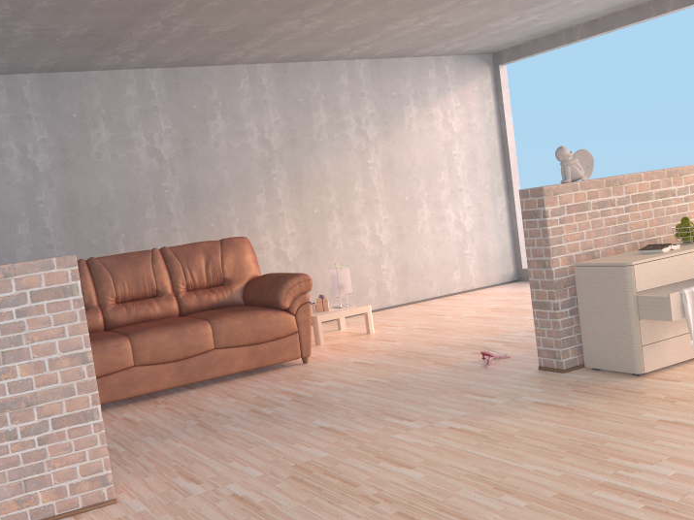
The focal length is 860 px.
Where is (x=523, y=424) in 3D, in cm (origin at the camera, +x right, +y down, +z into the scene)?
(81, 76, 396)

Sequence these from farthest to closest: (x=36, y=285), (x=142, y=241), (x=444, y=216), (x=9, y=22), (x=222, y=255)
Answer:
1. (x=444, y=216)
2. (x=142, y=241)
3. (x=222, y=255)
4. (x=9, y=22)
5. (x=36, y=285)

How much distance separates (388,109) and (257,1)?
126 inches

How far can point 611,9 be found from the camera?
758 centimetres

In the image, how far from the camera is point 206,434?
4.55m

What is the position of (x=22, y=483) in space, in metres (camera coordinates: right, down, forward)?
(-1.29, 0.89, 3.41)

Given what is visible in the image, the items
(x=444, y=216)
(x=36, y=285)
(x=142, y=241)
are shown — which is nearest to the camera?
(x=36, y=285)

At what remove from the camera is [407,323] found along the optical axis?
748 cm

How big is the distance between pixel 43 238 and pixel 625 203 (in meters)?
4.51

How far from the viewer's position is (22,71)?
680cm

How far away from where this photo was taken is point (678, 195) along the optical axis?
17.5 feet

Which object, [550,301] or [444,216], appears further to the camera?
[444,216]

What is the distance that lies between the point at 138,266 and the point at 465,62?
446 cm

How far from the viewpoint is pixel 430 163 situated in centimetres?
887

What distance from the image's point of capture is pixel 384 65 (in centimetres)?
861

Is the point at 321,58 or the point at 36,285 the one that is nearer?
the point at 36,285

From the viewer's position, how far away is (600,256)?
16.4 feet

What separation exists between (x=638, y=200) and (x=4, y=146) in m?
4.79

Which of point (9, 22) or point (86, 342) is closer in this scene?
point (86, 342)

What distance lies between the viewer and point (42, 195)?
6965mm

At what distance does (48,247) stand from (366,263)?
302 cm

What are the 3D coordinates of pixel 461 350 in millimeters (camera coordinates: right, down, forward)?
(790, 626, 5923)

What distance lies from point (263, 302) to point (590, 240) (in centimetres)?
246
